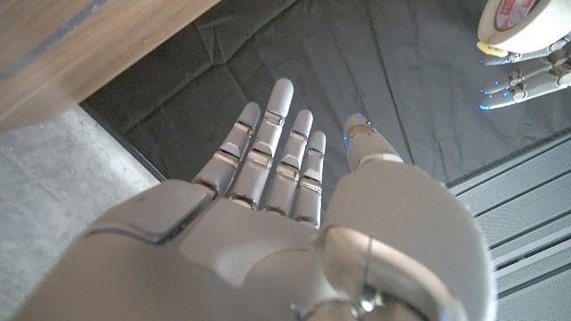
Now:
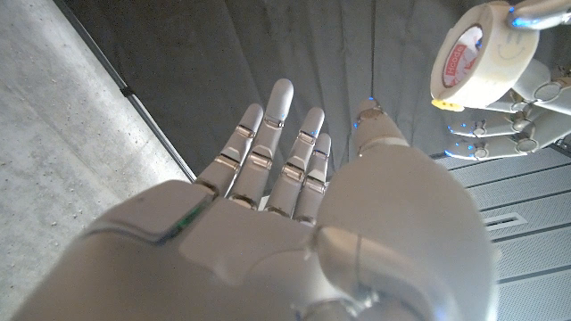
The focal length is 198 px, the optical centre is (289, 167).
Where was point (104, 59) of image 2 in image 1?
[153, 168]
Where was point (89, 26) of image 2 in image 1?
[140, 147]
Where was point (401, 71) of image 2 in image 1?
[424, 93]
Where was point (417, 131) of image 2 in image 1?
[462, 143]
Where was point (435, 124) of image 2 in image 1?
[482, 130]
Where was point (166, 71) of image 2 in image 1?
[203, 163]
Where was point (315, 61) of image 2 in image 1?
[333, 112]
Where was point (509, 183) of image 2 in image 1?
out of view
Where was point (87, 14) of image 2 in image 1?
[139, 139]
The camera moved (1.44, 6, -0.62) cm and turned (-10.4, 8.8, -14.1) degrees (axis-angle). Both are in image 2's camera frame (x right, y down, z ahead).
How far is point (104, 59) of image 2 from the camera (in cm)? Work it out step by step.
Same point in image 1: (153, 168)
Lens distortion: small, but non-square pixels can throw off triangulation
Estimated depth ≈ 57.0 cm
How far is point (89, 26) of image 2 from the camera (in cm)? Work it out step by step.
Same point in image 1: (140, 147)
Lens distortion: small, but non-square pixels can throw off triangulation
Estimated depth ≈ 52.2 cm
